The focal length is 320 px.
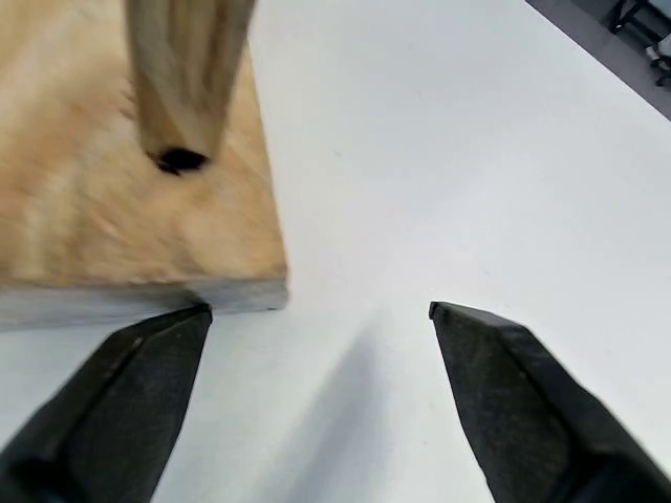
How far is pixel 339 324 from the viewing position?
0.392 ft

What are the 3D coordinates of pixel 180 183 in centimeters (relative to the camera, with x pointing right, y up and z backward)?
(-3.7, 2.4, -7.9)

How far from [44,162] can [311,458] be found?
11.0 centimetres

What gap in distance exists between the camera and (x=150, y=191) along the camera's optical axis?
7.7 cm

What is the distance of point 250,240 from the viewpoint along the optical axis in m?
0.079

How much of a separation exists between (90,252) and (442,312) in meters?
0.091

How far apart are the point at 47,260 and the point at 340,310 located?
85 millimetres

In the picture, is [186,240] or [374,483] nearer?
[186,240]

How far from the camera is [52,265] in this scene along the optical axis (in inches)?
2.73

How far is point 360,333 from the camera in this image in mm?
120

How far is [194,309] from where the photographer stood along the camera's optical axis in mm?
82

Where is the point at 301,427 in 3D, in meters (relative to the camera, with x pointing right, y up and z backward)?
(-0.009, -0.049, -0.106)

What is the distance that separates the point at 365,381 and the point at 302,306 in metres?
0.036

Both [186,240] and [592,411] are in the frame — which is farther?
[186,240]

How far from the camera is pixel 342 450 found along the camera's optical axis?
0.106 m

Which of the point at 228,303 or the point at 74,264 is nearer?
the point at 74,264

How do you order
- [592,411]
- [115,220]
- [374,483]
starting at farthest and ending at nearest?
[374,483] → [115,220] → [592,411]

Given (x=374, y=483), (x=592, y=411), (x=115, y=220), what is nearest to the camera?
(x=592, y=411)

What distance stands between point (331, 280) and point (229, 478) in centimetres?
7.3

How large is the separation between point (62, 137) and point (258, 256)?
2.25 inches

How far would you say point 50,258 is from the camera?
7.0 cm

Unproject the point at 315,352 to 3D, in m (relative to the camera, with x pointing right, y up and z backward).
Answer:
(-0.005, -0.026, -0.114)

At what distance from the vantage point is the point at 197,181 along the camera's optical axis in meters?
0.080
